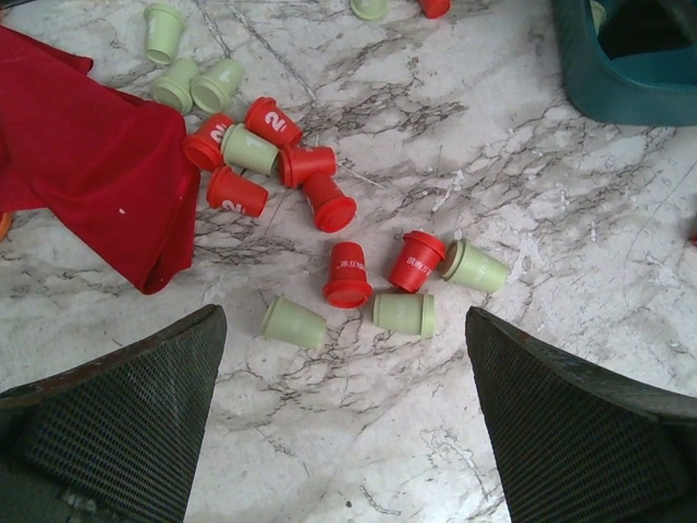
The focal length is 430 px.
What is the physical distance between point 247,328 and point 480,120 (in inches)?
10.80

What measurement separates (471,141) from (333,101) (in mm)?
130

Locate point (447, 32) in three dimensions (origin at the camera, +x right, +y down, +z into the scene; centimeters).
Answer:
(9.8, -22.8, 41.9)

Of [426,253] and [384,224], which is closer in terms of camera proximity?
[426,253]

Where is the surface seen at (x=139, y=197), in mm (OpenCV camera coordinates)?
(-172, -54, 351)

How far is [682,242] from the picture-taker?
1.162 ft

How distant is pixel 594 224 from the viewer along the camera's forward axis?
35.8 cm

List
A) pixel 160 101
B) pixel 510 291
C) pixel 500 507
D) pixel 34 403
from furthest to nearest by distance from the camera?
pixel 160 101 > pixel 510 291 > pixel 500 507 > pixel 34 403

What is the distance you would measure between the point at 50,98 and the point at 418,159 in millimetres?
307

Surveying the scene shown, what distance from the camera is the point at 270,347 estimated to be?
322 mm

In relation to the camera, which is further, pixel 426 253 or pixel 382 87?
pixel 382 87

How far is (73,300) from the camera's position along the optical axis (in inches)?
13.01

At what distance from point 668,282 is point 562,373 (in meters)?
0.34

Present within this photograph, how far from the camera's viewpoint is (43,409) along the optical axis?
6.3cm

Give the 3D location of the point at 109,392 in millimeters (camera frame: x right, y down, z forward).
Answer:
(-45, 24, 79)

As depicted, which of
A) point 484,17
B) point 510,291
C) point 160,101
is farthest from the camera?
point 484,17

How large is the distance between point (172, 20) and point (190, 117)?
0.302ft

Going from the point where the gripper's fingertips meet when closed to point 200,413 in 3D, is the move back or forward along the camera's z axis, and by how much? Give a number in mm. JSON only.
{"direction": "back", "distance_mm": 23}

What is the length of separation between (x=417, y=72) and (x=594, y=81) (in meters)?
0.15

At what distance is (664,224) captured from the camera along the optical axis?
35.9 centimetres

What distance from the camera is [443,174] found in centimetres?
37.0

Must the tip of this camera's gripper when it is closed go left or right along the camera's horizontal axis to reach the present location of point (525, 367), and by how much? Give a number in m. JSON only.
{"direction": "right", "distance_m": 0.048}

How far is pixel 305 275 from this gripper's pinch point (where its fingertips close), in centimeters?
19.3

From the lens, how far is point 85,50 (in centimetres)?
40.5

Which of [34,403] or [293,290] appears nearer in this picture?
[34,403]

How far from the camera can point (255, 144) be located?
344mm

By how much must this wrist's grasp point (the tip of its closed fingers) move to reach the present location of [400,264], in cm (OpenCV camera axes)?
(4.5, -1.7, 16.9)
